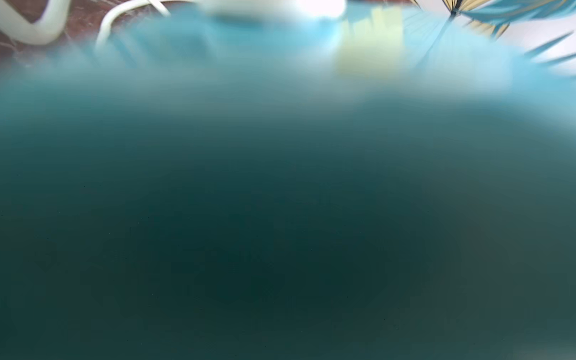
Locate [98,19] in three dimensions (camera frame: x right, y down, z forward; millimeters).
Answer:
(-208, -168, 275)

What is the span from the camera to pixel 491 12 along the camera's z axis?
1.305 ft

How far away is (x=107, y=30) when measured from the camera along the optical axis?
0.273m

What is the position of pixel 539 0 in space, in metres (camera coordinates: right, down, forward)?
(0.420, -0.281, 0.351)

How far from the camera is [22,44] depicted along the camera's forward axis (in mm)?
252

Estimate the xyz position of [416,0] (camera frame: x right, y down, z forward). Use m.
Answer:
(0.258, -0.337, 0.442)

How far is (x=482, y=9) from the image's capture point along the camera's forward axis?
40.1 cm

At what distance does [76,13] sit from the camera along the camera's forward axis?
27.1 cm

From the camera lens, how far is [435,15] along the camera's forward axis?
44.7 cm

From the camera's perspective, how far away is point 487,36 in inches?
16.93

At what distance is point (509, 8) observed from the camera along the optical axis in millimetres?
380

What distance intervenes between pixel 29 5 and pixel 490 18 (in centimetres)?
67.4

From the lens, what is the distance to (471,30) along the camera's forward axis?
436 mm
